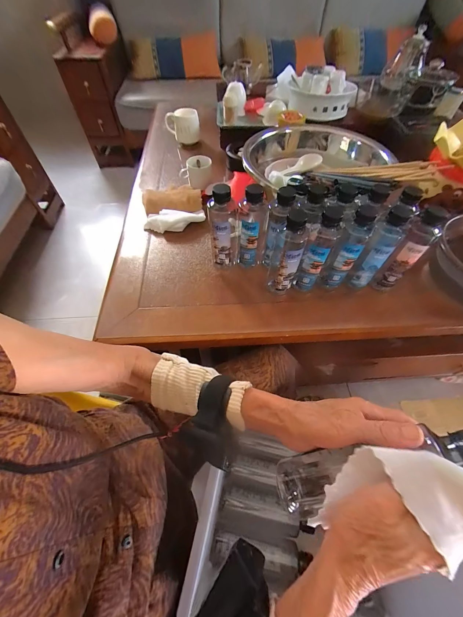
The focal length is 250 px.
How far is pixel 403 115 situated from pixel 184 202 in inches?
33.47

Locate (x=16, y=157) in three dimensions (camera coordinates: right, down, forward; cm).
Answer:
(-97.9, -69.0, 113.3)

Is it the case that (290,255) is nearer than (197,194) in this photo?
Yes

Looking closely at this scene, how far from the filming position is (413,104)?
2.779 feet

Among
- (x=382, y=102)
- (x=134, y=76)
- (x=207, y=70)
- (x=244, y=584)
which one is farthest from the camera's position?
(x=207, y=70)

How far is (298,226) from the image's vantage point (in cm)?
39.6

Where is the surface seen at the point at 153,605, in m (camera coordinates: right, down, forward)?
(-0.098, 0.370, 0.310)

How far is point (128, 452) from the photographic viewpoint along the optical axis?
0.346m

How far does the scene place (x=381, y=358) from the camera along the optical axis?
0.673 m

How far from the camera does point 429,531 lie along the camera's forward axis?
166 mm

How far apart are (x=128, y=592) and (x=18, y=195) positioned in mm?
1438

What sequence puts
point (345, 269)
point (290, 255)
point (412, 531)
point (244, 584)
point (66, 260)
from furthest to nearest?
point (66, 260)
point (345, 269)
point (290, 255)
point (244, 584)
point (412, 531)

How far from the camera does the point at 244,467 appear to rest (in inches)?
20.28

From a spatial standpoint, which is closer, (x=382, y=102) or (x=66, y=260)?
(x=382, y=102)

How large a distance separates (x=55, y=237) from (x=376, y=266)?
1.417 metres

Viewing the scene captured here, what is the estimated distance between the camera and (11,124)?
105.2 cm

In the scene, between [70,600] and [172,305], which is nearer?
[70,600]

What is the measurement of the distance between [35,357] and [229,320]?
1.094 ft

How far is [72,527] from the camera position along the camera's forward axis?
23.7 cm

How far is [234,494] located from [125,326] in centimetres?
40.4

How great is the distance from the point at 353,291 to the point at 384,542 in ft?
1.423

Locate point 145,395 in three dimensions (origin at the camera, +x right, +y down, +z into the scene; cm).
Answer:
(-11.2, 11.3, 32.3)

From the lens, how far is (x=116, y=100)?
4.563ft
